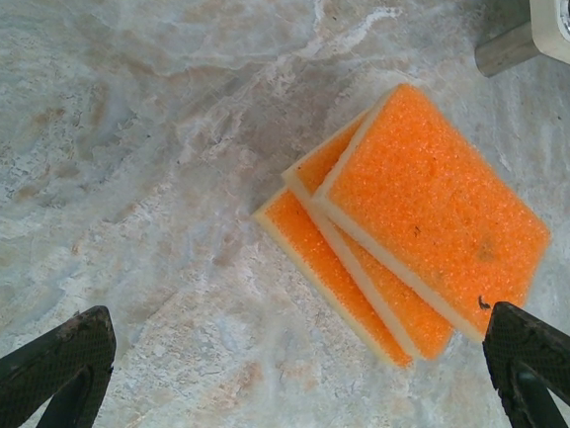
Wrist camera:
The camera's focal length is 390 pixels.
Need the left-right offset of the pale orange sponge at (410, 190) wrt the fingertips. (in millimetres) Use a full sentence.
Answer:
Laterally, the pale orange sponge at (410, 190) lies away from the gripper tips by 48 millimetres to the right.
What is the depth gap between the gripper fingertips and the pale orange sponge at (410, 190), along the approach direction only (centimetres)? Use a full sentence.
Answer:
The approach depth from the fingertips to the pale orange sponge at (410, 190) is about 7.7 centimetres.
